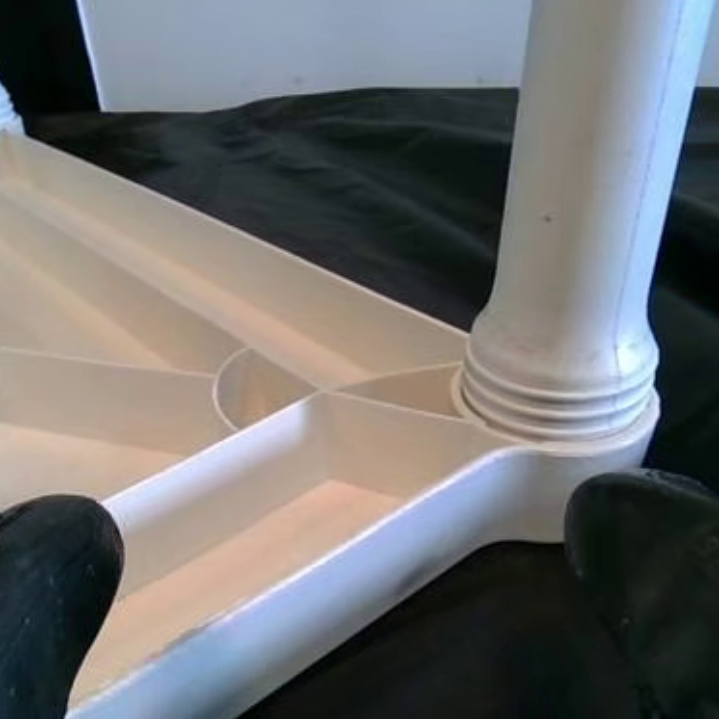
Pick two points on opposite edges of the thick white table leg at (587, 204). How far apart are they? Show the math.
True size ≈ 3.3 cm
Opposite edges: (507, 192), (663, 216)
Size in the image = √((663 − 507)² + (216 − 192)²) = 158 px
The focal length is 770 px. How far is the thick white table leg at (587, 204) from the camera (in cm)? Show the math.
Depth = focal length × true size / size in the image = 770 × 3.3 / 158 = 16.1 cm
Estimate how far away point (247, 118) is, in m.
0.530
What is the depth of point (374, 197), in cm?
37.3
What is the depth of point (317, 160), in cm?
43.1
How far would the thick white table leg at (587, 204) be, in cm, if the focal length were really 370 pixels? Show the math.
Depth = focal length × true size / size in the image = 370 × 3.3 / 158 = 7.7 cm
